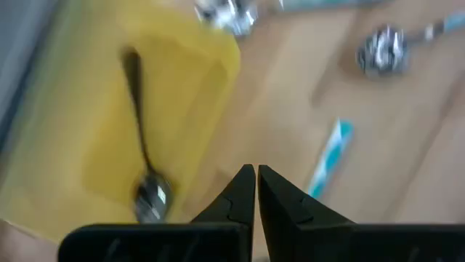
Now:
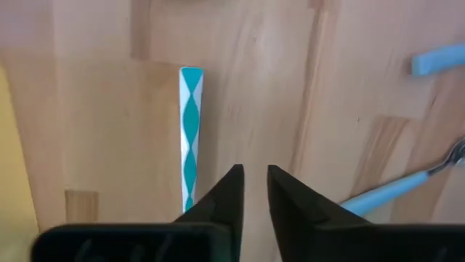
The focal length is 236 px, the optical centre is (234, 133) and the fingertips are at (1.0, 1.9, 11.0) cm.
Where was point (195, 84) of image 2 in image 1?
[347, 133]
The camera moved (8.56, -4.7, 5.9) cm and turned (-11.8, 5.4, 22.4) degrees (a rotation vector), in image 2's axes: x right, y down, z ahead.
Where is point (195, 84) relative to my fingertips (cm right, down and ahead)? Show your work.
Same point in image 1: (347, 133)
Lens distortion: small
Corrected for the turn = (347, 133) rotated by (11.8, -5.4, -22.4) degrees = (307, 46)
Shift in x = 307 - 195 = 112 px
Pixels from centre = 307 - 234 = 73 px
Depth = (focal length * move right - pixels from centre * move ahead) / shift = (236 * 8.56 - 73 * 5.9) / 112 = (2020.16 - 430.7) / 112 = 1589.46 / 112 = 14.2 cm
Right of the camera = (x - centre x) * depth / focal length = (195 - 234) * 14.2 / 236 = -2.3 cm
Down from the camera = (y - centre y) * depth / focal length = (84 - 133) * 14.2 / 236 = -2.9 cm
From the fingertips = (right, down, depth) - fingertips = (-2.3, -2.9, 14.2) - (1.0, 1.9, 11.0) = (-3.3, -4.8, 3.2) cm
Would the fingertips close on that exact spot? no
